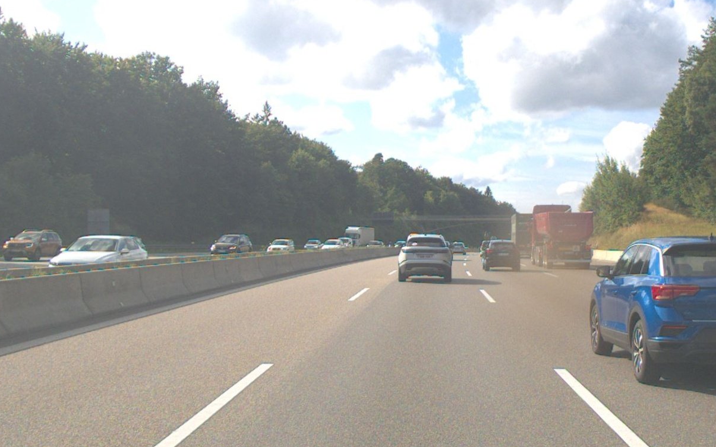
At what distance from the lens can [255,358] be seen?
12.3m

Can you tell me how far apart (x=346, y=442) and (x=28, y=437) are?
2487 millimetres

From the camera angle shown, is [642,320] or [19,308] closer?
[642,320]

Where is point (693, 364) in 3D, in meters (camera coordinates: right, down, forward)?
(3.04, 1.22, 8.49)

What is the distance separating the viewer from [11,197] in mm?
73835

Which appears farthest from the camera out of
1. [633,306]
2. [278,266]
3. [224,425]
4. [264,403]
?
[278,266]

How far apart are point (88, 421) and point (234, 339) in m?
6.36

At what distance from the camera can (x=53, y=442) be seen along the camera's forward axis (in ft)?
24.3

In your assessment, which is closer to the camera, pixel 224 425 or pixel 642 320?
pixel 224 425

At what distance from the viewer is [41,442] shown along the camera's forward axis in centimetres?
730

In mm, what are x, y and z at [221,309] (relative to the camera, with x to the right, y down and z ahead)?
(-2871, 1739, 20610)

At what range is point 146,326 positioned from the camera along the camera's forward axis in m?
16.8

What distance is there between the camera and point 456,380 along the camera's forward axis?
10386mm

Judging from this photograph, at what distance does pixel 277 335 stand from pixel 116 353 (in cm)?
294

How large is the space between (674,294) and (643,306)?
1.08m

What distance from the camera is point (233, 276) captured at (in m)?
30.7

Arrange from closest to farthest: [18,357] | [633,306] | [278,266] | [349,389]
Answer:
[349,389] → [633,306] → [18,357] → [278,266]

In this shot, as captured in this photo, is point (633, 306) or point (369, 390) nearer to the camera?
point (369, 390)

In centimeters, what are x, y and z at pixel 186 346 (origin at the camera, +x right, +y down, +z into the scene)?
(-240, 165, 1370)

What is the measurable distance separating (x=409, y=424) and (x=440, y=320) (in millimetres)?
9971

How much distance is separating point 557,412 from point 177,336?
26.3 feet

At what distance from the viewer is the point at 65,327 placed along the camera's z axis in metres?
16.4

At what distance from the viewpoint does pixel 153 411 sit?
8.64 meters
